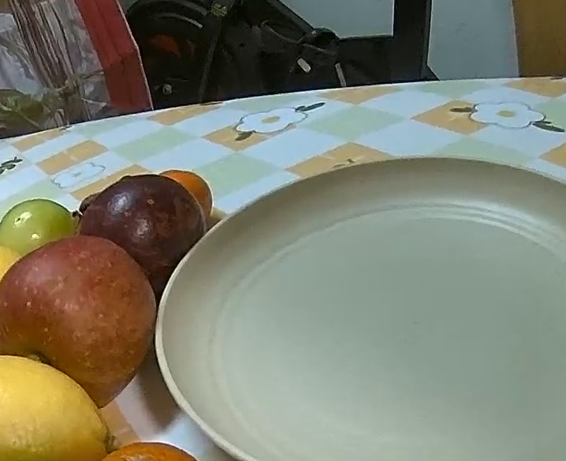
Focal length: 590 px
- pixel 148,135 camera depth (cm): 49
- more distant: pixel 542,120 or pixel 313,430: pixel 542,120
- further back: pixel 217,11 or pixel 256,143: pixel 217,11
